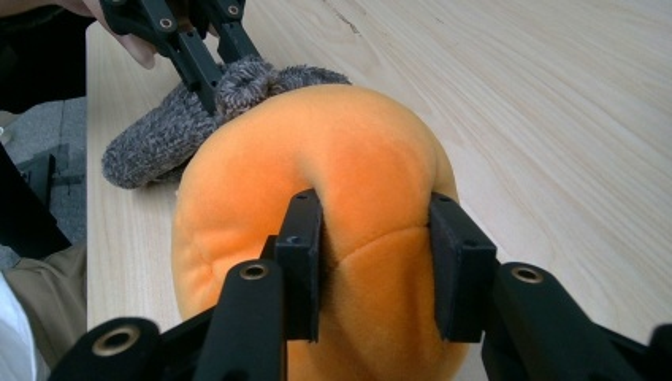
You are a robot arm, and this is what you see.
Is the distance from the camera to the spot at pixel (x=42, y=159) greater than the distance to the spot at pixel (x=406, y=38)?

yep

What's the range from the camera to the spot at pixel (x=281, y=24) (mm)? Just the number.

371

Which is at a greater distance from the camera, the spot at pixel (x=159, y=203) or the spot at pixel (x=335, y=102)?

spot at pixel (x=159, y=203)

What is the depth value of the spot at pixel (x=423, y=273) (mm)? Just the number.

88

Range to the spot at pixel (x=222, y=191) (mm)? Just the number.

100

